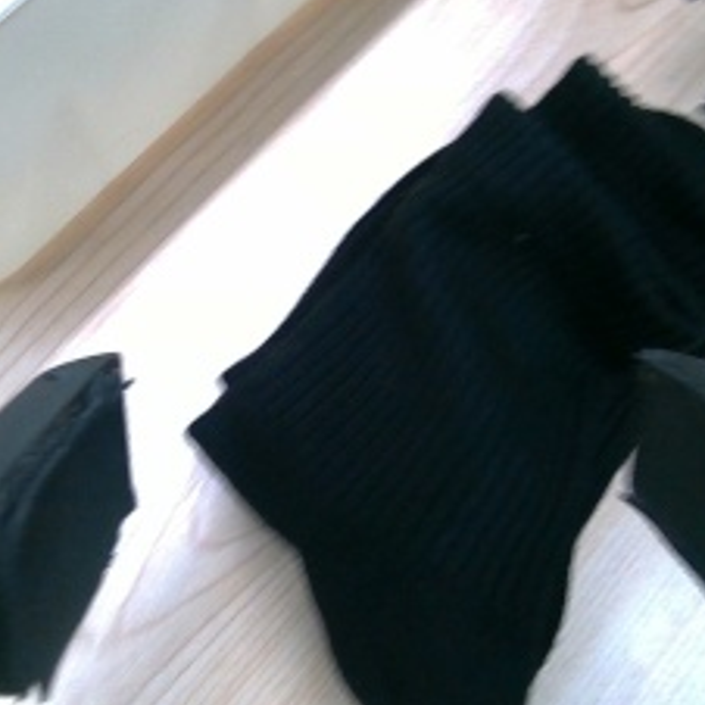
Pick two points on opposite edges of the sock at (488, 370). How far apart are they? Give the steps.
Physical span ~ 14.6 cm
Opposite edges: (325, 615), (660, 114)
Apparent span = sqrt((660 - 325)**2 + (615 - 114)**2) = 603 px
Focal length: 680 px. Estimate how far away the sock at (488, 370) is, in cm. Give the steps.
Depth = focal length * physical span / apparent span = 680 * 14.6 / 603 = 16.5 cm
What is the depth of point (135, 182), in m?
0.186
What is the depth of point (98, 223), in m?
0.183
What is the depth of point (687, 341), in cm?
16.2
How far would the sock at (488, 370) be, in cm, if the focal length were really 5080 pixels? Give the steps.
Depth = focal length * physical span / apparent span = 5080 * 14.6 / 603 = 123.0 cm
